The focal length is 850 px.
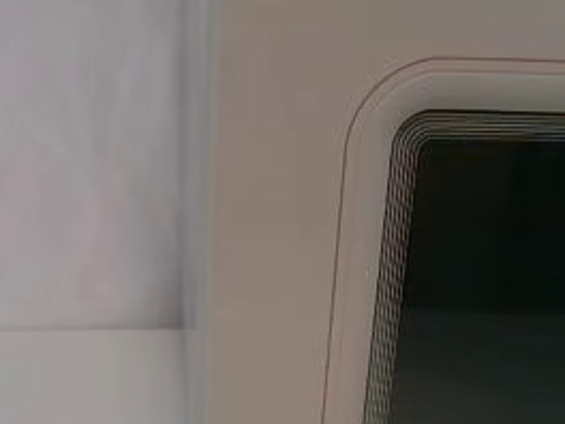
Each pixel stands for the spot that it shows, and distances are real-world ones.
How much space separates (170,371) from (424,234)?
0.295 m

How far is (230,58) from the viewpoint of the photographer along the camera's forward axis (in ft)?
0.779

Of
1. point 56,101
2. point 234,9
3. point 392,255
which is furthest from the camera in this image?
point 56,101

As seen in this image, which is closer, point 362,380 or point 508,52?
point 508,52

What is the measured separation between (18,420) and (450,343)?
0.274m

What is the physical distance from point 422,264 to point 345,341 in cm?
3.4

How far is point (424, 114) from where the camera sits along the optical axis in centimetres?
25.3

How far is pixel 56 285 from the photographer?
0.563 meters

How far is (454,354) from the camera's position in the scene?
0.931 feet

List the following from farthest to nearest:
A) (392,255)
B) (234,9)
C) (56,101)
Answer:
(56,101) → (392,255) → (234,9)

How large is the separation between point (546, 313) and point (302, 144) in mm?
104

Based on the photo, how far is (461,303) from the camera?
0.278m

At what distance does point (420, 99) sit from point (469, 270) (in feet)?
0.199

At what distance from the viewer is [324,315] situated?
26.6 cm

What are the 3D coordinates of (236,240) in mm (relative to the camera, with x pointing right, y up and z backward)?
(-14, -9, -254)

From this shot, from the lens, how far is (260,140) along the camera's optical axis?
9.65 inches

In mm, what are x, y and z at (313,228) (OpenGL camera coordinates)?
(9, -5, -256)

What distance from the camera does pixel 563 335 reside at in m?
0.288

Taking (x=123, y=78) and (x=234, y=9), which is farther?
(x=123, y=78)

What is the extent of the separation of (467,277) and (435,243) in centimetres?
1.7

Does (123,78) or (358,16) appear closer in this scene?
(358,16)

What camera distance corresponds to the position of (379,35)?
0.791ft

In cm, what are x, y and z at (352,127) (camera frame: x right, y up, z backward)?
(2.0, 2.4, -24.8)
